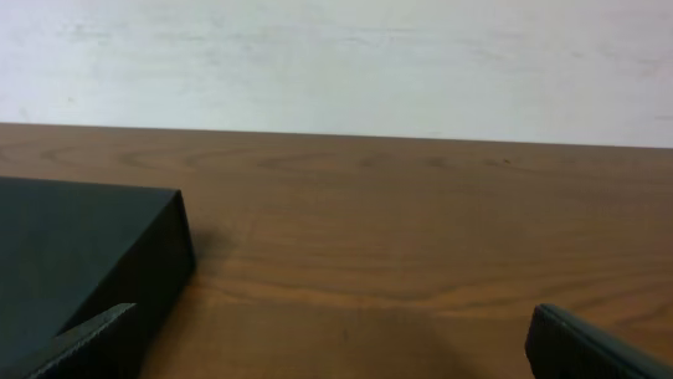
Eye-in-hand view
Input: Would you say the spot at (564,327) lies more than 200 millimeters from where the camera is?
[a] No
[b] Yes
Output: [a] No
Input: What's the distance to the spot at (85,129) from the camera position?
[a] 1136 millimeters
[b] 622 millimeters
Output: [b] 622 millimeters
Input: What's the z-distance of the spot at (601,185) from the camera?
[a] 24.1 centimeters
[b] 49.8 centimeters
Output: [b] 49.8 centimeters
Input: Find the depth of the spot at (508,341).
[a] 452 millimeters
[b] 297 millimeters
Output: [b] 297 millimeters
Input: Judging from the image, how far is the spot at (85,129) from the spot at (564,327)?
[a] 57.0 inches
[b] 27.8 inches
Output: [b] 27.8 inches
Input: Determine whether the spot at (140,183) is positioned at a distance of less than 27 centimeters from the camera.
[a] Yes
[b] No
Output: [b] No
